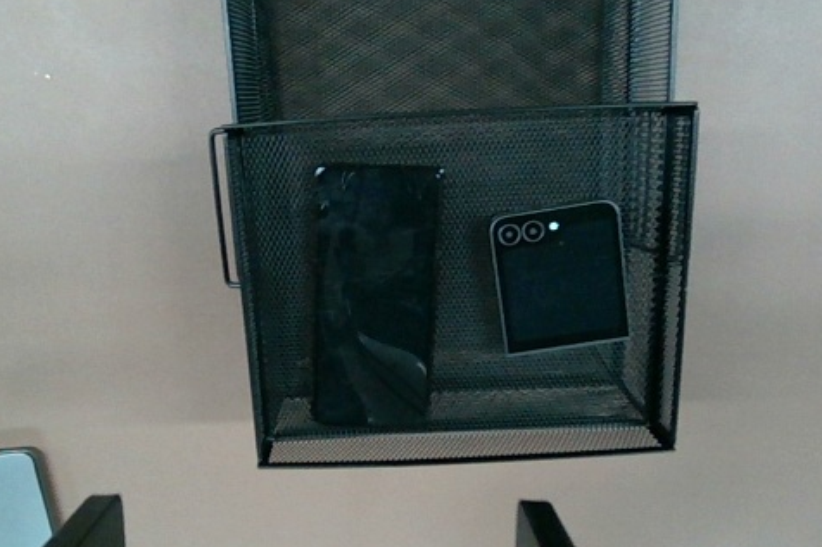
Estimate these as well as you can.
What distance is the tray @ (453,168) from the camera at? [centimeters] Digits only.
37.5
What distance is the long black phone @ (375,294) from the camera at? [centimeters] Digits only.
38.2
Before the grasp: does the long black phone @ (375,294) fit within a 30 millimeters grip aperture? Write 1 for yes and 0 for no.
0
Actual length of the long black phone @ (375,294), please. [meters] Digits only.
0.152
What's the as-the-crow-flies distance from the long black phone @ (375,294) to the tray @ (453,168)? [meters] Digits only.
0.083
